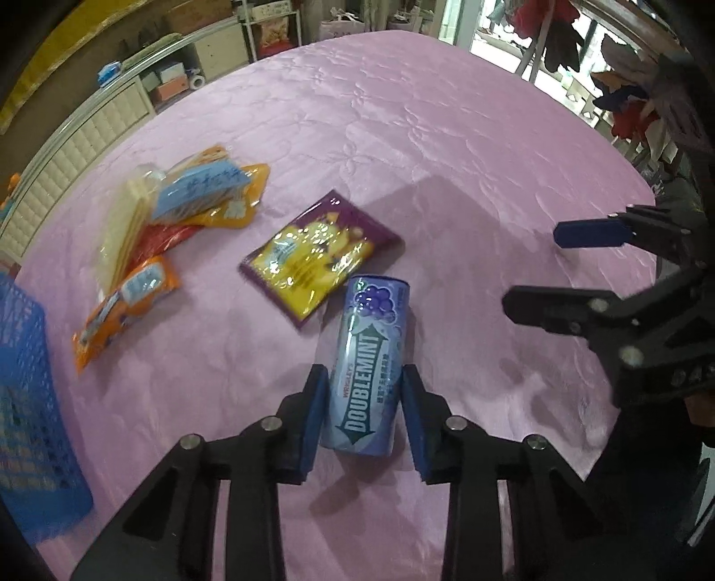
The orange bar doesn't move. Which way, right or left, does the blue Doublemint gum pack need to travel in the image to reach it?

left

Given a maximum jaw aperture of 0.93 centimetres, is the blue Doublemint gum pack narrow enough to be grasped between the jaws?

no

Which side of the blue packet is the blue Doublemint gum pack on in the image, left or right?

right

